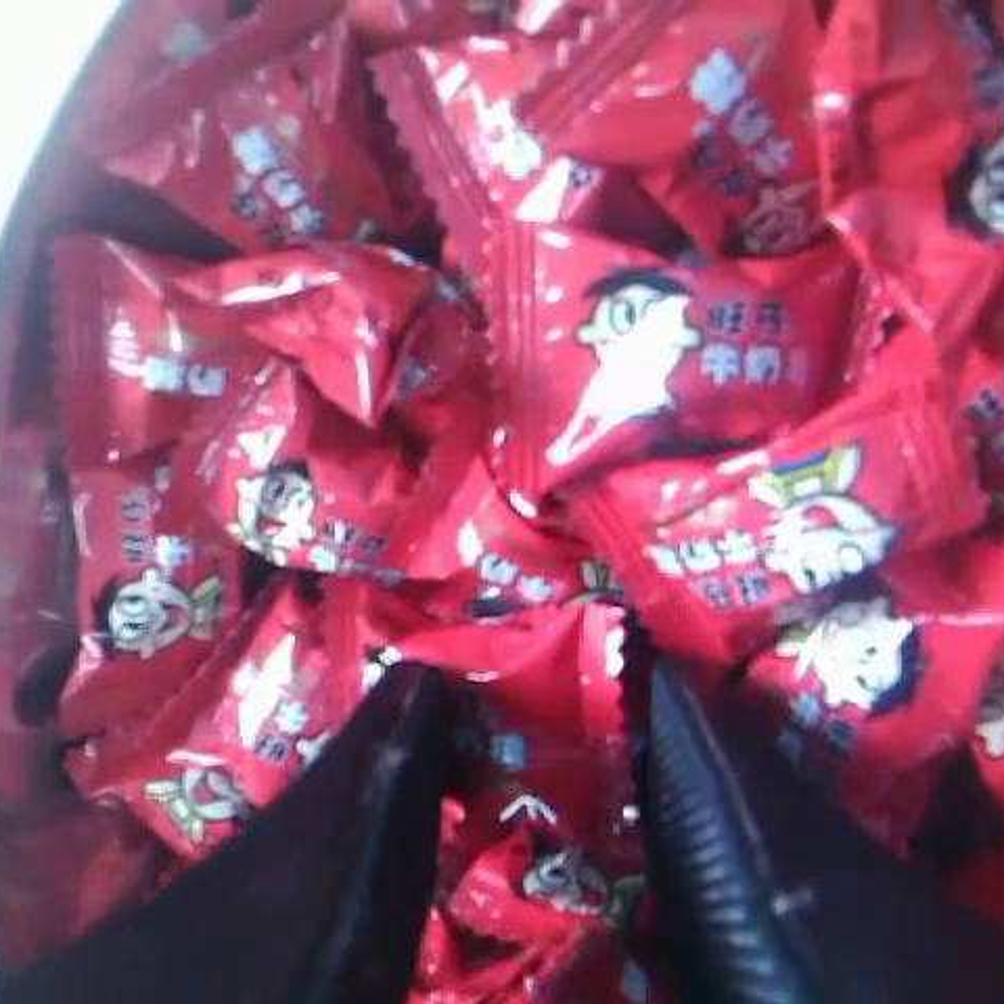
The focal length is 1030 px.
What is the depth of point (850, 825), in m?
0.08
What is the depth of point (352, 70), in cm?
11.3
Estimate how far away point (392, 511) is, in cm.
12.5
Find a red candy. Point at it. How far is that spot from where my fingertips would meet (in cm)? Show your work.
Where the fingertips would meet: at (548, 732), depth ≈ 12.0 cm
Red candy: at (651, 354), depth ≈ 10.5 cm
Ahead = object depth - fingertip depth = 10.5 - 12.0 = -1.5 cm
Right of the fingertips ≈ 1.1 cm
Down from the fingertips ≈ -4.3 cm
Total distance = √(ahead² + right² + down²) = √((-1.5)² + 1.1² + (-4.3)²) = 4.7 cm
